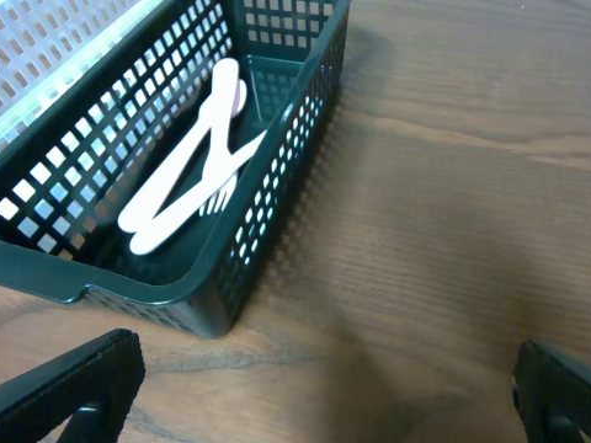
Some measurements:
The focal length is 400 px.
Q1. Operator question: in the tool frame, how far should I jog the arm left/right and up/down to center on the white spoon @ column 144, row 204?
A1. Left 12.4 centimetres, then down 3.2 centimetres

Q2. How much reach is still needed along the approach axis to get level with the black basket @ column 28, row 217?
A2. 11.7 centimetres

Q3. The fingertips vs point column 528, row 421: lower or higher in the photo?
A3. Higher

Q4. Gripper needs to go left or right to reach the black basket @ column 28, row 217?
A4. Left

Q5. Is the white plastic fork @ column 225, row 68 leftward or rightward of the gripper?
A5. Left

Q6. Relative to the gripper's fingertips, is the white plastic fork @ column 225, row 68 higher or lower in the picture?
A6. Higher

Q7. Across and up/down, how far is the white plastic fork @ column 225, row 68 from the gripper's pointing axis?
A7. Left 8.7 centimetres, then up 4.8 centimetres

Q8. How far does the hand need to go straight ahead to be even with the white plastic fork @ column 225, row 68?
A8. 28.9 centimetres

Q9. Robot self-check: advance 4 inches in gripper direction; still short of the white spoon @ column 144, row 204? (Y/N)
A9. Y

